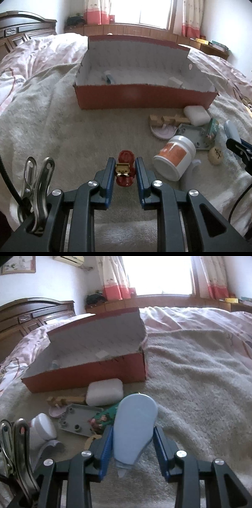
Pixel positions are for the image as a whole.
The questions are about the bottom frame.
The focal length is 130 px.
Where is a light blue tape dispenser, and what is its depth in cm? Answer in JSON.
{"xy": [134, 427], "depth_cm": 11.3}
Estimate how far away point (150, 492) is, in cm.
9.9
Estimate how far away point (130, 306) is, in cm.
196.8
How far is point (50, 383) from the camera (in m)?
0.22
